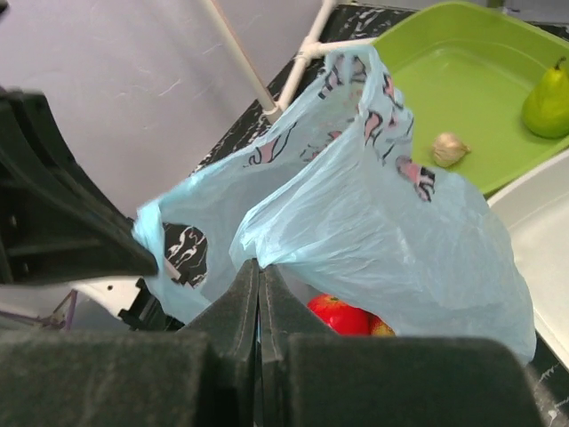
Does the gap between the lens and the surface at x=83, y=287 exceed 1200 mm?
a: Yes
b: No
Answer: b
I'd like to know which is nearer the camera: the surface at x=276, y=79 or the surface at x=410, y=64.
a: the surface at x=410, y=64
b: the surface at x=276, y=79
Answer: a
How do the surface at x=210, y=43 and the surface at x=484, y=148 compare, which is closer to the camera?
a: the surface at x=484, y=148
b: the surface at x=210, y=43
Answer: a
